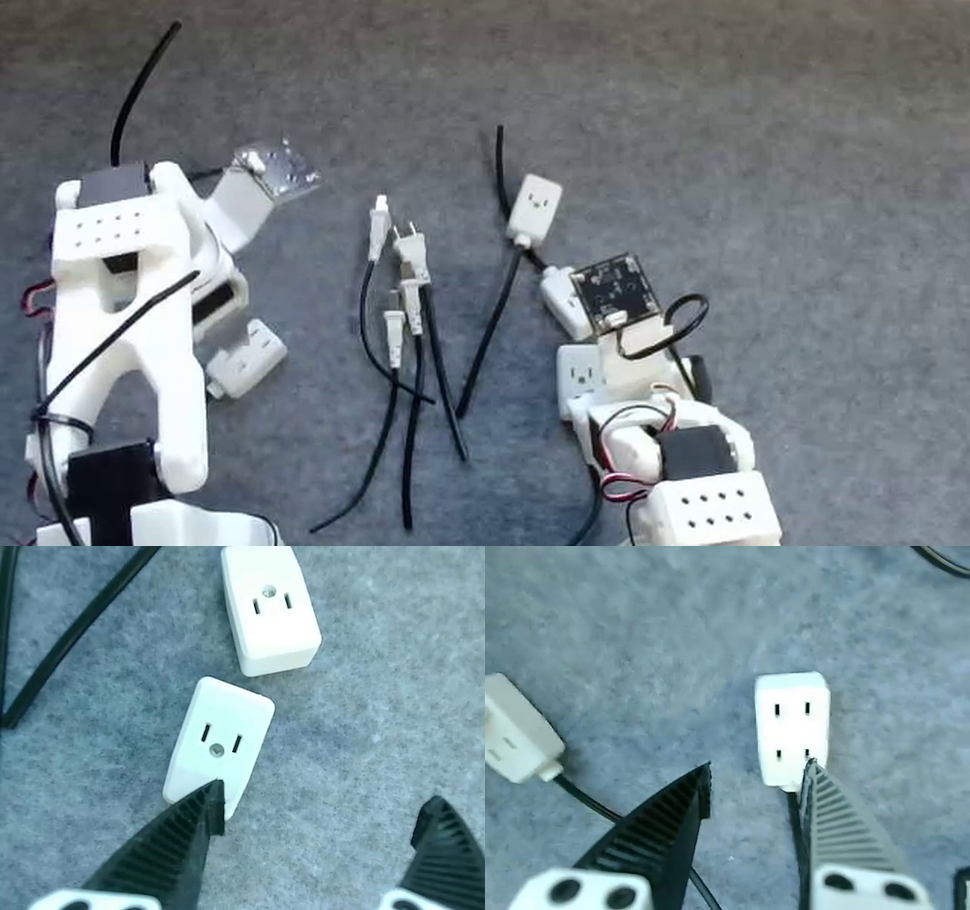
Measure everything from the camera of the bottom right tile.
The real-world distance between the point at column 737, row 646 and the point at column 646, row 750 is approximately 3.0 in.
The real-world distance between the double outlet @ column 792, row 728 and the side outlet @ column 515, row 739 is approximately 5.5 in.
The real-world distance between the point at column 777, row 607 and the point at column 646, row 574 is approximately 2.4 in.
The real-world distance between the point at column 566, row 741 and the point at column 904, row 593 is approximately 7.2 in.
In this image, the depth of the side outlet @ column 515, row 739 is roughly 6.9 in.
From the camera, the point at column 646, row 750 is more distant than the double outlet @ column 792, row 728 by 1.2 in.
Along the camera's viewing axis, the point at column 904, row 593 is 5.8 in out.
